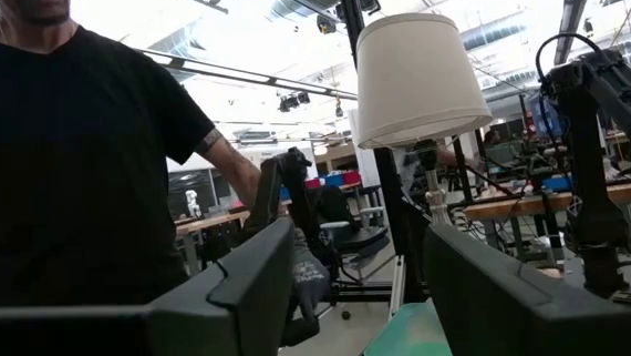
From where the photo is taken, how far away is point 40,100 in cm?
55.6

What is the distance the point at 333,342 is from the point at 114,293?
2.390m

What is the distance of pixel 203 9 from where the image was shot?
115.65 inches

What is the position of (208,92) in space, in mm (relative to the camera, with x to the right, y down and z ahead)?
(-1569, -1259, 5348)

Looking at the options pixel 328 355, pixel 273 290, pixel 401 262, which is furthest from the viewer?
pixel 328 355

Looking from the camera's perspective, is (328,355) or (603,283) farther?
(328,355)

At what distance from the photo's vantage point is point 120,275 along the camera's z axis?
0.589 metres

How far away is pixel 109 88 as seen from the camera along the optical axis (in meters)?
0.623

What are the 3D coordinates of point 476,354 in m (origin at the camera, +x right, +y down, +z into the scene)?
(0.034, 0.037, 0.075)

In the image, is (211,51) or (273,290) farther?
(211,51)

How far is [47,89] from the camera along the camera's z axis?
0.565 m

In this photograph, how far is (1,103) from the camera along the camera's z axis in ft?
1.742

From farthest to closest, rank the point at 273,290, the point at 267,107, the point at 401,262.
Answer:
the point at 267,107 > the point at 401,262 > the point at 273,290

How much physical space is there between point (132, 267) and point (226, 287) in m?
0.622

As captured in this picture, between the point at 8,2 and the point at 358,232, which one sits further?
the point at 358,232

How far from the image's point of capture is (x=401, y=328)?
1.986ft

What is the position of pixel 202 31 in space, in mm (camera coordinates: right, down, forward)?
(-1056, -1366, 3371)

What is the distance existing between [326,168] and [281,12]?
2.863m

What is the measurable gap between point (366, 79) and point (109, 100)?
44.5cm

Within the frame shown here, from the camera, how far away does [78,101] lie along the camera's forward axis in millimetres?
585

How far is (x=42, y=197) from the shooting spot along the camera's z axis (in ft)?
1.763

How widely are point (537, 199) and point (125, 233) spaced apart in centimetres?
178.5

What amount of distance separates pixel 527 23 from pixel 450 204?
376.4cm
